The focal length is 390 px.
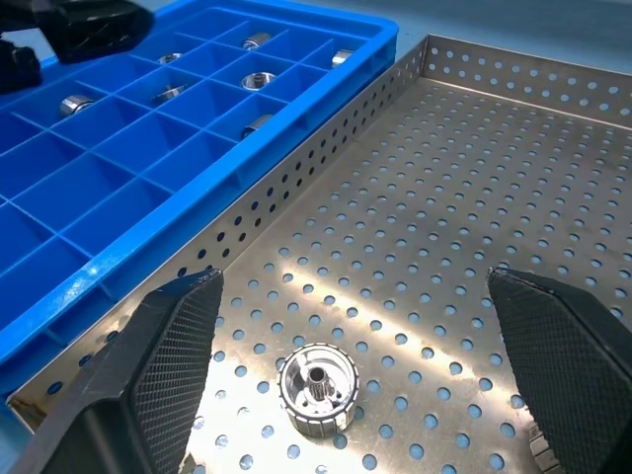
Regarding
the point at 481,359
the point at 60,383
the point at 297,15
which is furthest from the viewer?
the point at 297,15

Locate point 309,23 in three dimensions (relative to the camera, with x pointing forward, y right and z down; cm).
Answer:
(38.0, -0.1, -21.1)

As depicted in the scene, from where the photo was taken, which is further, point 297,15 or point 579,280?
point 297,15

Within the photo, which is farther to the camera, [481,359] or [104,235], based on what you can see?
[104,235]

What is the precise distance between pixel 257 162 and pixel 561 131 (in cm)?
27.5

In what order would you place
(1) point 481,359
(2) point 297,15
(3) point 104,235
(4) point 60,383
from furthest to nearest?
1. (2) point 297,15
2. (3) point 104,235
3. (1) point 481,359
4. (4) point 60,383

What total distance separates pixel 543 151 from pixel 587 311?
30.5cm

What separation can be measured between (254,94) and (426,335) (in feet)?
0.750

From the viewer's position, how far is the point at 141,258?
196 millimetres

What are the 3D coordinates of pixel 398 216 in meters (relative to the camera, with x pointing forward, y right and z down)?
(0.283, 0.064, -0.015)

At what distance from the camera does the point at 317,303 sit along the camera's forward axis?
238 millimetres

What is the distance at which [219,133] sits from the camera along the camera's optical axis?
301mm

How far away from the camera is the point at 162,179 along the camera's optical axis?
27.0 centimetres

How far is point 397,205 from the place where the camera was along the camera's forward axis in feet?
0.956

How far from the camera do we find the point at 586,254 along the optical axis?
0.254 meters

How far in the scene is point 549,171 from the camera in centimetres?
31.0

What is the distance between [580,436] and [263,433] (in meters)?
0.157

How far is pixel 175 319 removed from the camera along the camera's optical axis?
0.232 ft

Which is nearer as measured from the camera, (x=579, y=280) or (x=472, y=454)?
(x=472, y=454)

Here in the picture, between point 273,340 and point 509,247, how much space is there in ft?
0.556

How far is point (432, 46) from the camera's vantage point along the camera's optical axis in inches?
15.07

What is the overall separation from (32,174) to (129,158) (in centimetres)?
7.1

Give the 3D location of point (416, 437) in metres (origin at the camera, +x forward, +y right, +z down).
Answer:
(0.185, 0.051, 0.096)
